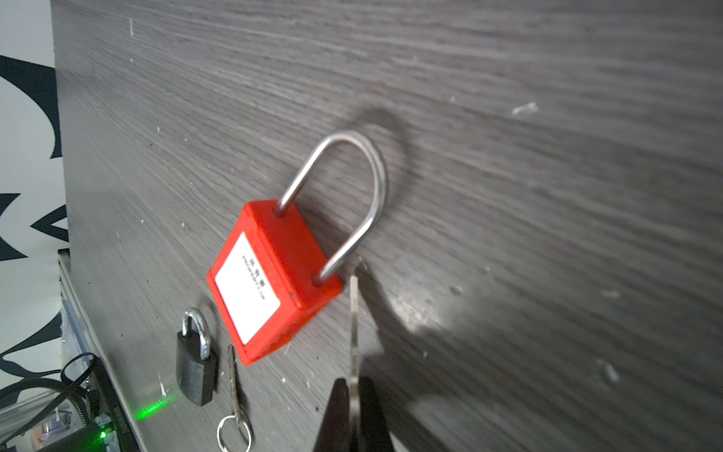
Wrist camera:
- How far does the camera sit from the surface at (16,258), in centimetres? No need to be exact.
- 41 centimetres
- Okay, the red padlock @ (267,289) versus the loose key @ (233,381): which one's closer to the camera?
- The red padlock
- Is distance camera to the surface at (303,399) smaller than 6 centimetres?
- No
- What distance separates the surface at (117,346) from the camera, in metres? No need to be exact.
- 0.29 metres
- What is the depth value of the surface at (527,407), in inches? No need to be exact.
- 3 inches
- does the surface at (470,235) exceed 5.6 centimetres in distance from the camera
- Yes
